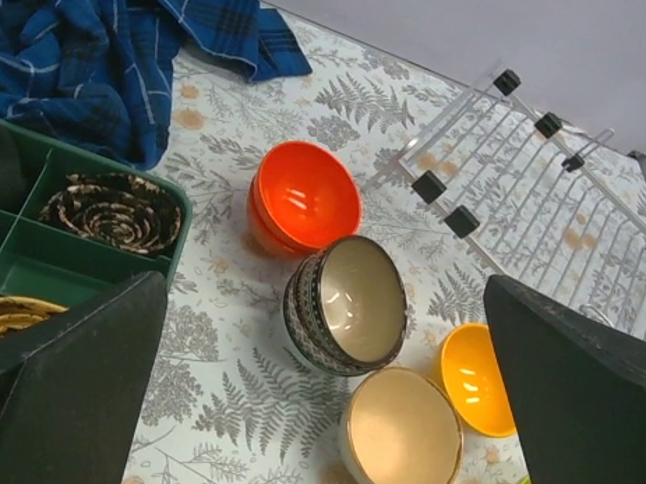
Which side of the fingers is the beige bowl at (401, 441) on, and how far over?
[a] 3 inches to the left [b] 3 inches to the right
[b]
The red-orange bowl at (307, 200) on the left side of the tool?
[a] Yes [b] No
[a]
For alignment with the patterned bowl at (348, 292), would you move the gripper left or right?
[a] right [b] left
[a]
